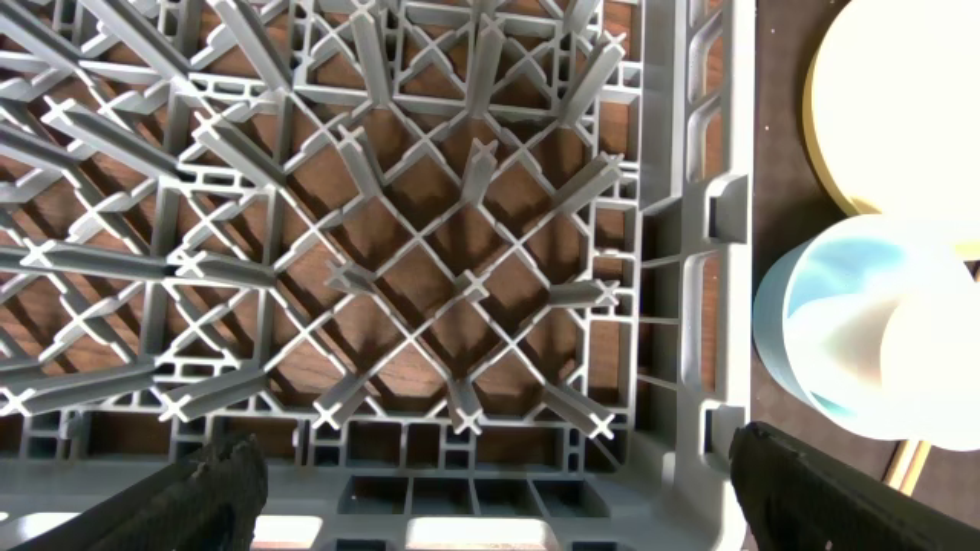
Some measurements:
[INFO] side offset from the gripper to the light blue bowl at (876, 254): 22 cm to the right
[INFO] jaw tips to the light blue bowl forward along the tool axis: 19 cm
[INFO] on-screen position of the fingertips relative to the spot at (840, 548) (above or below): above
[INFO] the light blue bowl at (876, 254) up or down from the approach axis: down
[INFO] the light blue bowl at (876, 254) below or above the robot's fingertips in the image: above
